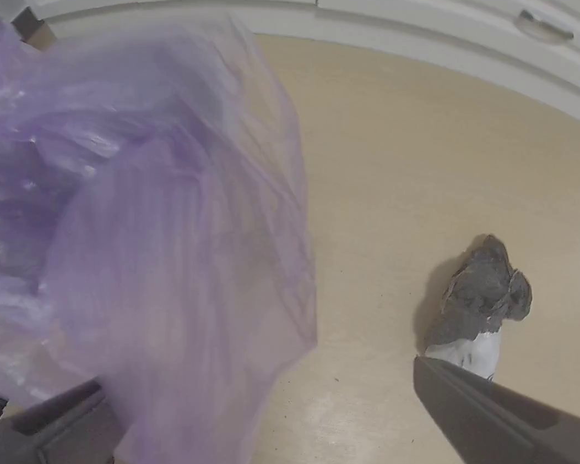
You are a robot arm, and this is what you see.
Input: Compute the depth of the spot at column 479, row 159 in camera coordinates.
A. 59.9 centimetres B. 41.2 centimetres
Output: B
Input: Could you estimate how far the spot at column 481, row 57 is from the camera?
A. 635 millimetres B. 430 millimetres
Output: B
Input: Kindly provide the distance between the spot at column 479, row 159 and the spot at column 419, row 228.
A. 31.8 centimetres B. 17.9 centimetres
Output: B
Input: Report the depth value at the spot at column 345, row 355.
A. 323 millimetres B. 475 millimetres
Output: A
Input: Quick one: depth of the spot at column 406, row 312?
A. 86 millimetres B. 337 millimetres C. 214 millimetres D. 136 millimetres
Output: B
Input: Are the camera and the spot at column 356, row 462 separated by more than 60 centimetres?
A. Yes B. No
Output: B
